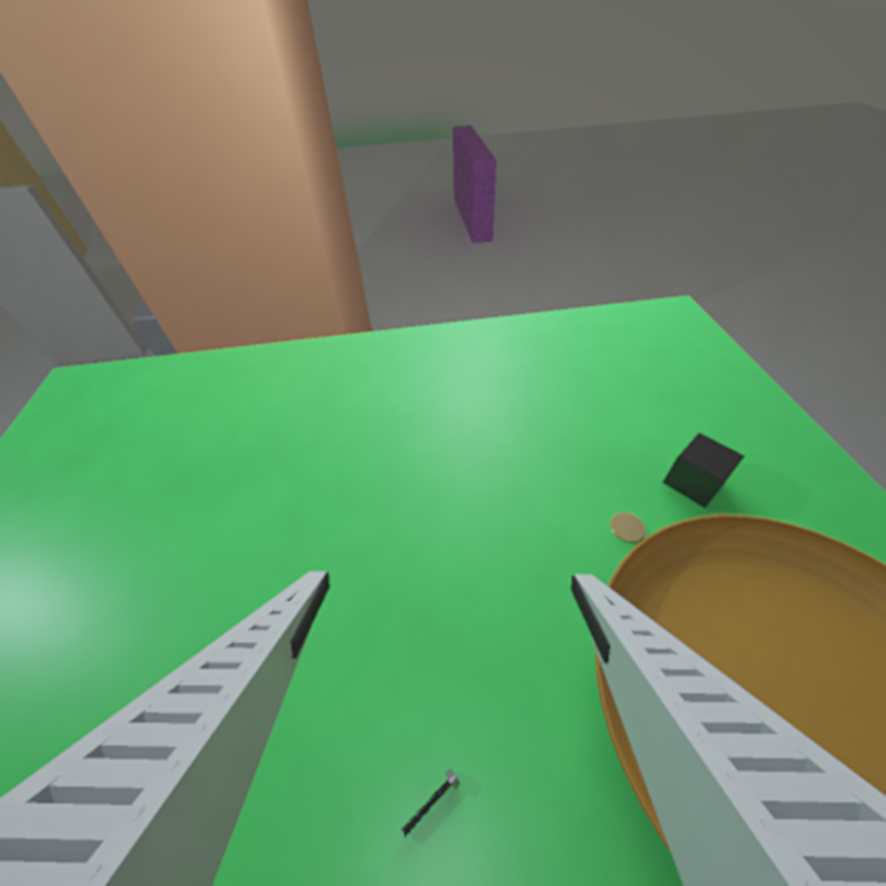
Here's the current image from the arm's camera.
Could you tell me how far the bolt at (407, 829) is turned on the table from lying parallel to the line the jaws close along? Around 41°.
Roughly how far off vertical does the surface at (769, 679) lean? Around 90°.
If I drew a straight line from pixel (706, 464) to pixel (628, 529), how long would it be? Around 63 mm.
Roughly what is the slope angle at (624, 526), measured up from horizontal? Around 0°.
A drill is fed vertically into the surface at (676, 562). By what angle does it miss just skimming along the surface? Around 69°.
